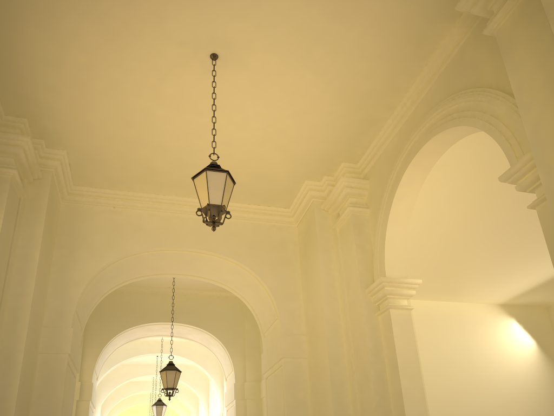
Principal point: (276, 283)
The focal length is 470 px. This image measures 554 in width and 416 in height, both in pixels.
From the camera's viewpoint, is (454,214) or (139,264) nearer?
(139,264)

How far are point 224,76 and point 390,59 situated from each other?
2219 millimetres

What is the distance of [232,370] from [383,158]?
24.8 feet

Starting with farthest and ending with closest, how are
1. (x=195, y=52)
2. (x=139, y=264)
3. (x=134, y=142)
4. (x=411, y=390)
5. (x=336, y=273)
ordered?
(x=139, y=264)
(x=336, y=273)
(x=134, y=142)
(x=411, y=390)
(x=195, y=52)

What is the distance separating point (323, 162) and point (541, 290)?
10512mm

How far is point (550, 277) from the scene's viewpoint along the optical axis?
14.1 meters

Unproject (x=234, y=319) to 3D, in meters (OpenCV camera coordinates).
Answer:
(-1.20, 1.02, 13.38)

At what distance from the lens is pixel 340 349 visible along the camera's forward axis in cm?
780

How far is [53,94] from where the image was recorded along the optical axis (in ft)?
21.4

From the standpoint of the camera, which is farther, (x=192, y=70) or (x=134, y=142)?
(x=134, y=142)

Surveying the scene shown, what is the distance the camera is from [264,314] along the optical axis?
9640 millimetres

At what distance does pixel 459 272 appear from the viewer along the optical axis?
43.8 ft

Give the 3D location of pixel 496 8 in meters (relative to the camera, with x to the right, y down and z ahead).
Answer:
(2.26, -2.82, 4.87)

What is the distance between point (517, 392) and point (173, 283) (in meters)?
11.2

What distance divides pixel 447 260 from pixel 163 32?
30.6 feet

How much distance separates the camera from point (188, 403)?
972 inches

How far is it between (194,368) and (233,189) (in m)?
14.3

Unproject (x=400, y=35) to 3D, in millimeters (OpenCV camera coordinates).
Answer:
(1539, -3101, 5926)

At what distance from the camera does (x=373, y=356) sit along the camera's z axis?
7.06 m

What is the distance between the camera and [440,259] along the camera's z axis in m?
12.5

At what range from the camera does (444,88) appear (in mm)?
6129

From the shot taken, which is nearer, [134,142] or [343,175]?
[134,142]

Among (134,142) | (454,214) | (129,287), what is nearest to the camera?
(134,142)
